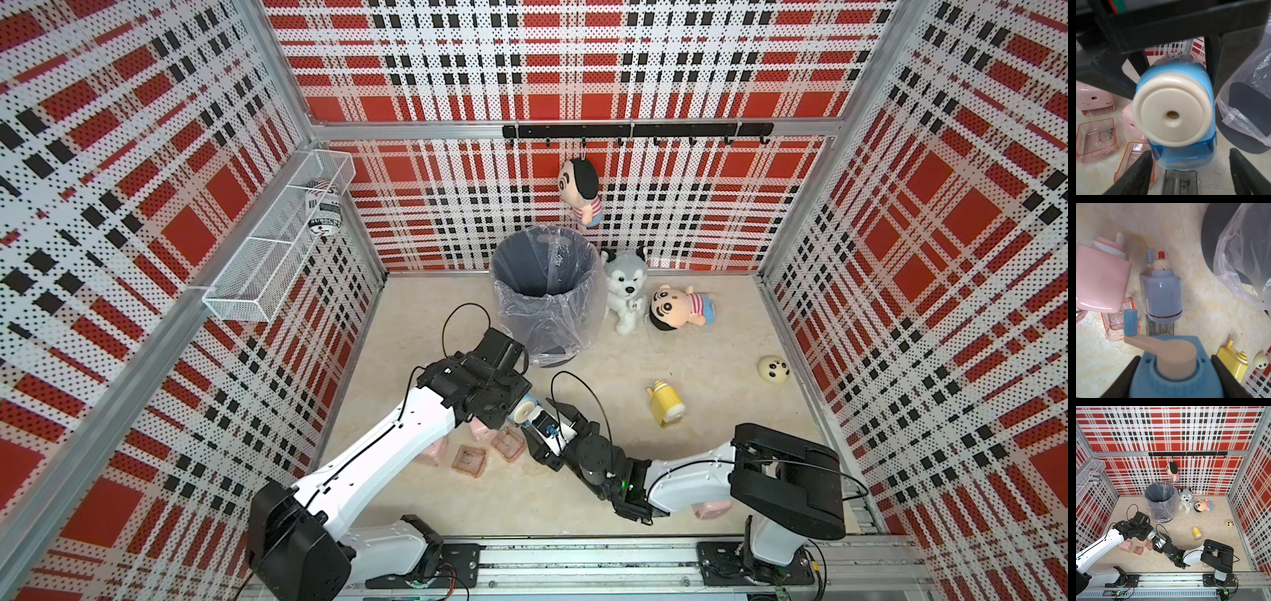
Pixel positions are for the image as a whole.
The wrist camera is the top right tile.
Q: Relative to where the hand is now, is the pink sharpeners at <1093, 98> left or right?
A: Left
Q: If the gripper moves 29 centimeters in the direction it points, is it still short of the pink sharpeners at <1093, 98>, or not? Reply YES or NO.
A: NO
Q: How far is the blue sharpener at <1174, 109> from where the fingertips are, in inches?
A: Approximately 2.2 inches
